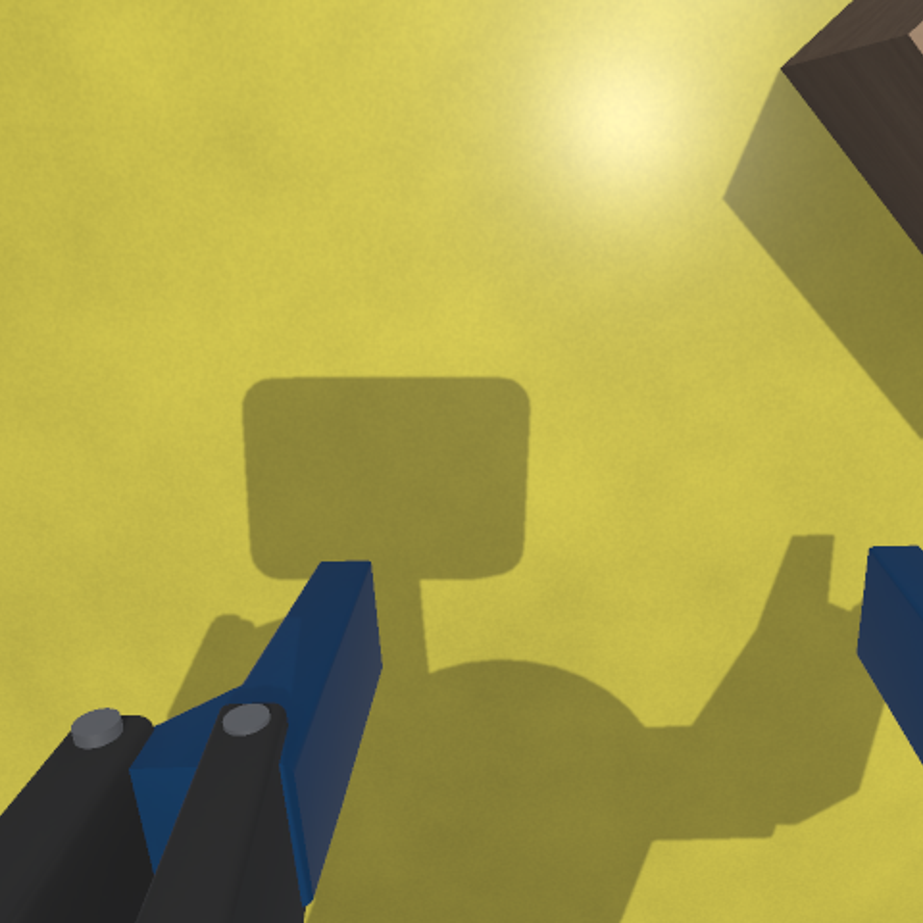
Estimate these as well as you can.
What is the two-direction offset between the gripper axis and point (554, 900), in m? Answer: Correction is 0.010 metres to the left and 0.087 metres down.
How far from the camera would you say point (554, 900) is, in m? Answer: Maybe 0.190 metres.
